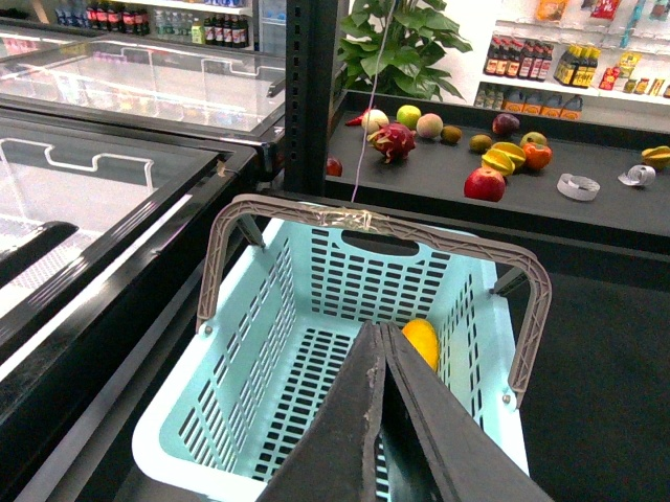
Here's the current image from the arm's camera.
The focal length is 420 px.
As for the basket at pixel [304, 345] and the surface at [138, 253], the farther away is the basket at pixel [304, 345].
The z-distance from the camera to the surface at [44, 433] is 39.1 centimeters.
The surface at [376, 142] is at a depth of 118.7 centimeters.
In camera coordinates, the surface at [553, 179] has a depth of 123.6 centimeters.
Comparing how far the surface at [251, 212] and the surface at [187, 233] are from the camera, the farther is the surface at [187, 233].
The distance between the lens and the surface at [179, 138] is 86.6 centimeters.
